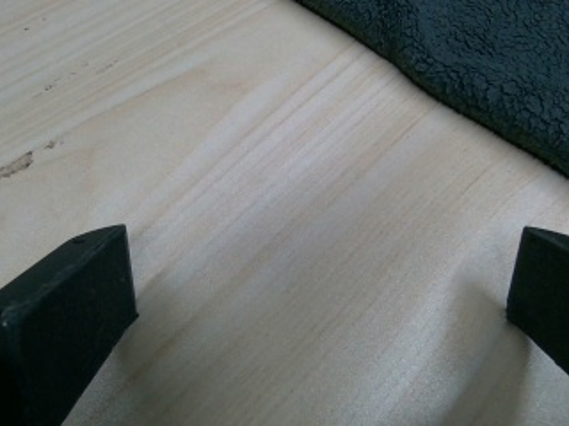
farther from lens, the fleecy cloth near (532, 80) or the spot at (520, 405): fleecy cloth near (532, 80)
camera-to-spot at (443, 41) distance (inches): 5
the spot at (384, 254) distance from viewpoint (inches): 4
distance from camera to the spot at (27, 331) (inches): 2
